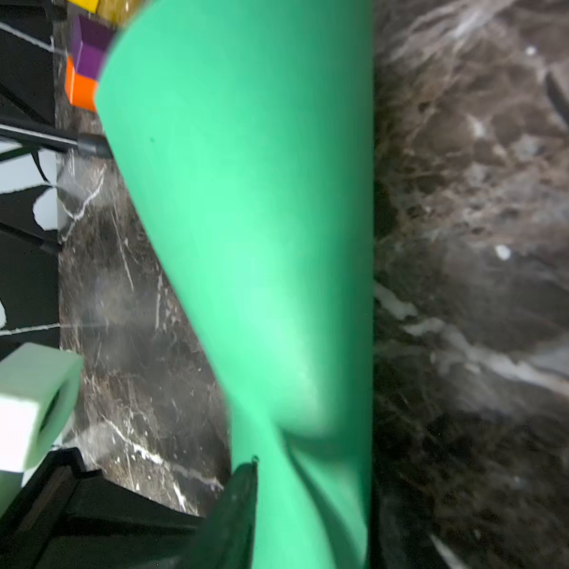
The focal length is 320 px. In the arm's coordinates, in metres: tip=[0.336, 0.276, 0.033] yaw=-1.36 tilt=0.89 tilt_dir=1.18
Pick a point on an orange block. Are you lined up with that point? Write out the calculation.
Orange block: pixel (79, 86)
Where the gripper would land if it went straight down: (307, 474)
Gap right in the picture ≈ -0.259 m
Gap up in the picture ≈ 0.209 m
Picture right, in the arm's axes = (cos(yaw), sin(yaw)) = (cos(-1.36), sin(-1.36)) = (0.209, -0.978)
Picture up, in the arm's axes = (-sin(yaw), cos(yaw)) = (0.978, 0.209)
Move = gap right × picture right + gap up × picture up = -0.259 × (0.209, -0.978) + 0.209 × (0.978, 0.209) = (0.150, 0.297) m
New position = tip + move = (0.336, 0.276) + (0.150, 0.297) = (0.486, 0.573) m
Length of the move = √(0.150² + 0.297²) = 0.333 m
Lined up (within 0.02 m)? 0.333 ≥ 0.02, so no
